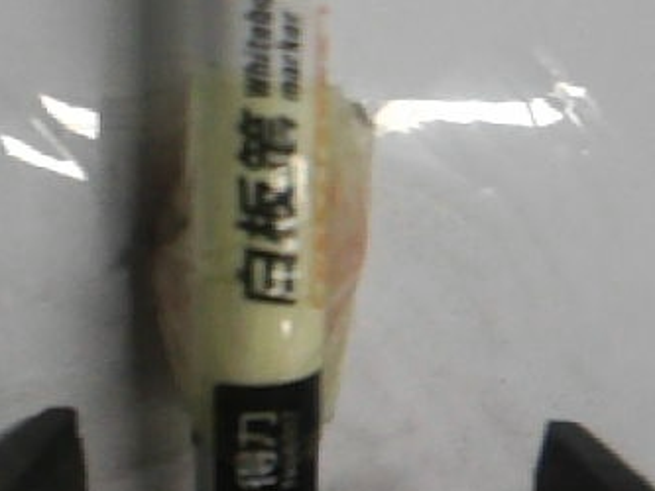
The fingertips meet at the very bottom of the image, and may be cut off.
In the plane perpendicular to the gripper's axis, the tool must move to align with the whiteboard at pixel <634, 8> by 5.0 cm right and 4.9 cm up.
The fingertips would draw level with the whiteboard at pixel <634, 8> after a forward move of 5.0 cm.
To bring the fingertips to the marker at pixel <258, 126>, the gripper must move 0.5 cm left, 4.4 cm up and 0.2 cm forward.
